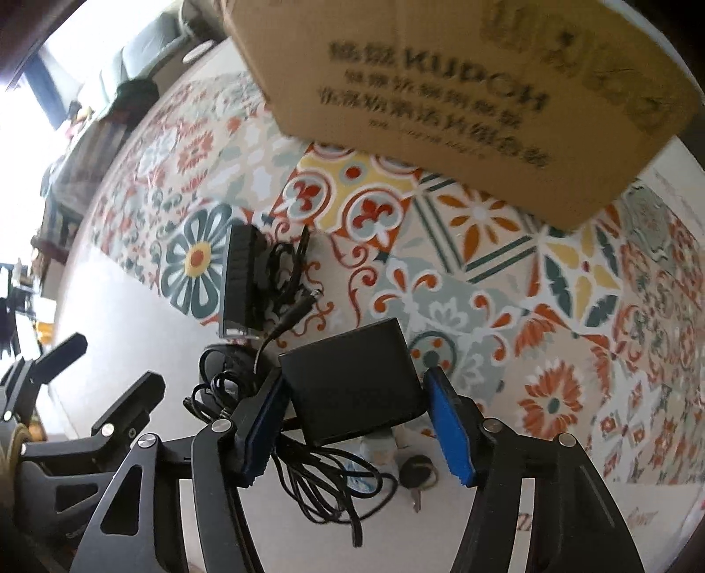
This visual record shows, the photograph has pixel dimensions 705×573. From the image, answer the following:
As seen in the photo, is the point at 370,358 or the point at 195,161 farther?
the point at 195,161

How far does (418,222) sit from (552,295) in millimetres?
100

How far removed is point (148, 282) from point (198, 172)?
11.3 centimetres

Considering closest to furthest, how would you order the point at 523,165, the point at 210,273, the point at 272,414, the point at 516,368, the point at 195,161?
the point at 272,414, the point at 523,165, the point at 516,368, the point at 210,273, the point at 195,161

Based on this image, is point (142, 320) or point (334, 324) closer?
point (334, 324)

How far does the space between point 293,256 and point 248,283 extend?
3.1cm

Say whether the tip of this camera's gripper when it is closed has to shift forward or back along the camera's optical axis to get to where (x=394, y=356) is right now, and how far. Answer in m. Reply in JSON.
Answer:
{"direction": "back", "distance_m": 0.024}

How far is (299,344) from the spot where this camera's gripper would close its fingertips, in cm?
4.9

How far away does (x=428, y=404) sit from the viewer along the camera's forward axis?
0.103 meters

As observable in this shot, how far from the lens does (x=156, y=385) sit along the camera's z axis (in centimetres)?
10.6

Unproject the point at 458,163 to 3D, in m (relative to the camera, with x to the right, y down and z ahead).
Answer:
(0.062, -0.085, 0.141)

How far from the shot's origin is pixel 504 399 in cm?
13.7

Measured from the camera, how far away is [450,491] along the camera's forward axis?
0.131 m

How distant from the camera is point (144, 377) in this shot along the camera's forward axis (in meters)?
0.100

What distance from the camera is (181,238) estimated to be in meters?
0.192

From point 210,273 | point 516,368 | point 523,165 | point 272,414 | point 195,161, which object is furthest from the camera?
point 195,161

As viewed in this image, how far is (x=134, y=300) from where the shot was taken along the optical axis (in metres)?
0.192

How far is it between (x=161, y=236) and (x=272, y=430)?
21.5 centimetres

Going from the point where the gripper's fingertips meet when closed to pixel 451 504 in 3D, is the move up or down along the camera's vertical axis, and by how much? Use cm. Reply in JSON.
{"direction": "down", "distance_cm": 9.0}

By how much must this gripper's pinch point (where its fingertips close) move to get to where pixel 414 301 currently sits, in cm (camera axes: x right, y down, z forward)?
(3.2, -3.7, 2.6)

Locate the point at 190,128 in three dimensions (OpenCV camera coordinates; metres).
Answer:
(-0.196, -0.206, 0.225)

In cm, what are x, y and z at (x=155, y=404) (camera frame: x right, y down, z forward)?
(-10.3, 5.2, 10.4)

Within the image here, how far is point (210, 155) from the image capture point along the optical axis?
0.207 metres

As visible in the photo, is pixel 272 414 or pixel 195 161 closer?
pixel 272 414

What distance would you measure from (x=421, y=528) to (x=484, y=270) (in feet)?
0.564

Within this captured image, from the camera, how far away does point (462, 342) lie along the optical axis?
0.147 meters

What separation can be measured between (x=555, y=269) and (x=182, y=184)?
0.321 meters
